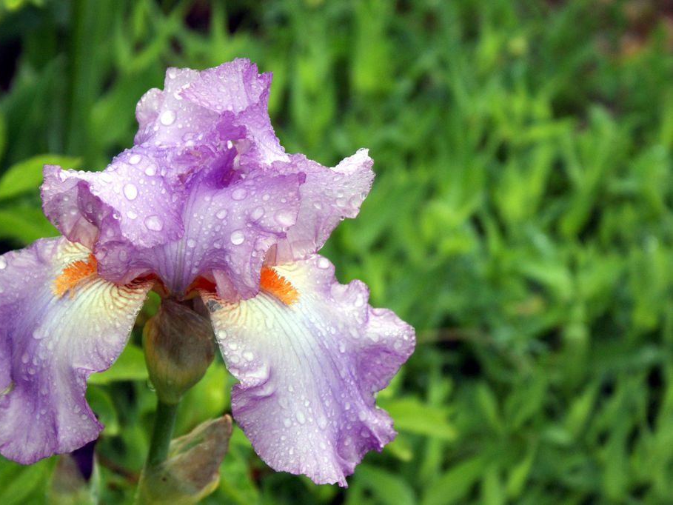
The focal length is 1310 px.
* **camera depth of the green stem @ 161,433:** 37.6 centimeters
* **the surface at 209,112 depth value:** 35.1 centimeters
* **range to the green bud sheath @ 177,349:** 35.3 centimeters
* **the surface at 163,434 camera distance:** 37.6 centimeters
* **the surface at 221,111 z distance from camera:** 34.8 centimeters
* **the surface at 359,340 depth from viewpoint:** 35.1 centimeters
